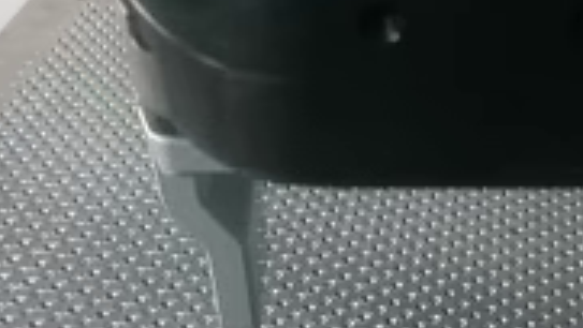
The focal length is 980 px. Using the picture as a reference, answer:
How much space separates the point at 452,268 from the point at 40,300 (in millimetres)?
305

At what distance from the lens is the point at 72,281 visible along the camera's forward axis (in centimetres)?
71.2

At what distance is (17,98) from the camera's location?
0.91 metres

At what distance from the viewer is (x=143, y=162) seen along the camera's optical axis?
83.7 centimetres

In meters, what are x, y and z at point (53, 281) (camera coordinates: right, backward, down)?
(-0.171, -0.711, 0.085)

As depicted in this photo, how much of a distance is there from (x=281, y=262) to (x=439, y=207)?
151mm

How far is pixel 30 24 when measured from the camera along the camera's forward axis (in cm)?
102.1

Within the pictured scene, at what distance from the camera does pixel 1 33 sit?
3.283ft

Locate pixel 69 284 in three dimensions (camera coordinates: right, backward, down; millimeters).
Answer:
(-159, -710, 87)

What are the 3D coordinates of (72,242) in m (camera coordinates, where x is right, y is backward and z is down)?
(-0.165, -0.748, 0.060)

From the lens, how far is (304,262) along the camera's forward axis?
0.74 meters

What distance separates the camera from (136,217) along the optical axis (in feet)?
2.55

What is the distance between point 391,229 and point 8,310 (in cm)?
29.6

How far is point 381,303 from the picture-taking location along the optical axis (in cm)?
70.9

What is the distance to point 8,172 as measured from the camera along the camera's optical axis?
32.09 inches
